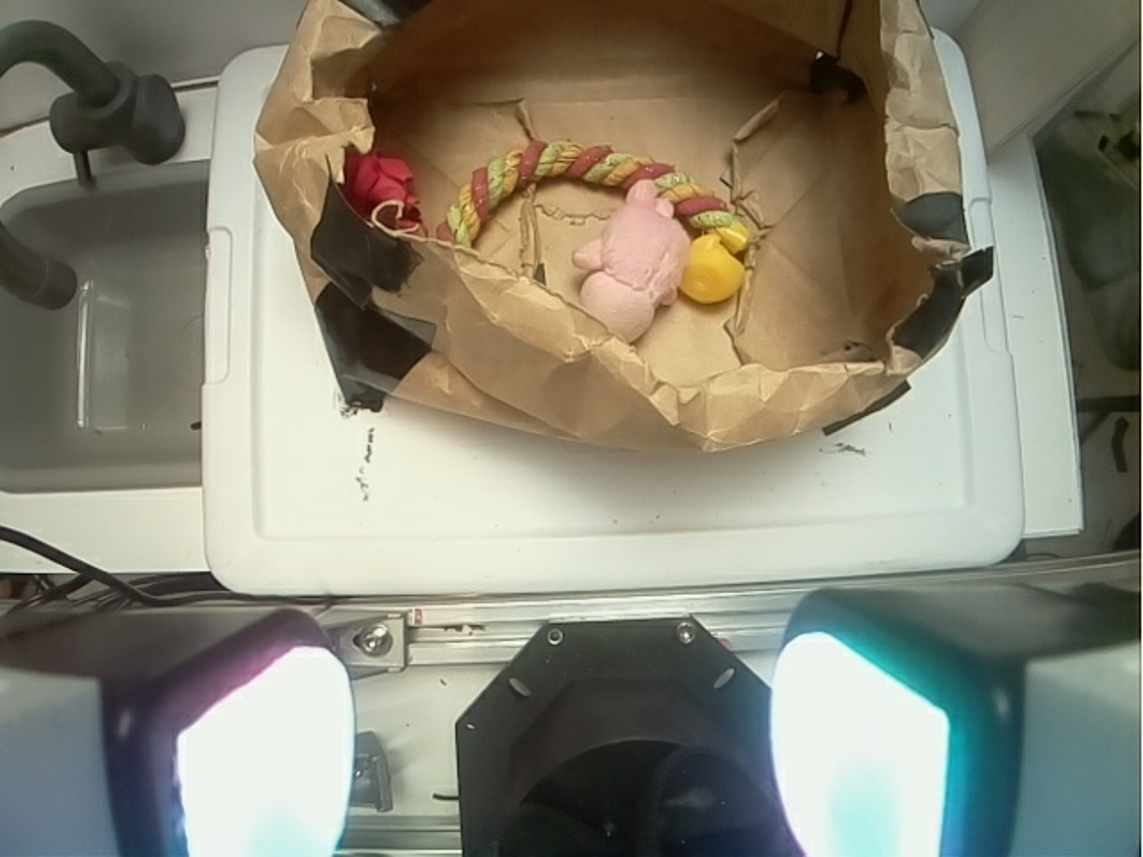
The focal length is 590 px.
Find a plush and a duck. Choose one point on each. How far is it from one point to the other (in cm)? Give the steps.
Plush: pixel (631, 265), depth ≈ 26.4 cm
Duck: pixel (711, 272), depth ≈ 27.6 cm
Gap across the image ≈ 4.0 cm
Depth gap = 27.6 − 26.4 = 1.2 cm
Total distance = √(gap across the image² + depth gap²) = √(4.0² + 1.2²) = 4.2 cm
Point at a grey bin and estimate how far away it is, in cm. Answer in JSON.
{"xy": [91, 341], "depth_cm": 31.1}
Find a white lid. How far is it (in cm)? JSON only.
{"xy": [609, 507], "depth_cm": 29.0}
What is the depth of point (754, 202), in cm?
29.4
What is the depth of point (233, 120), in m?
0.310
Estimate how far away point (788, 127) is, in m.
0.295
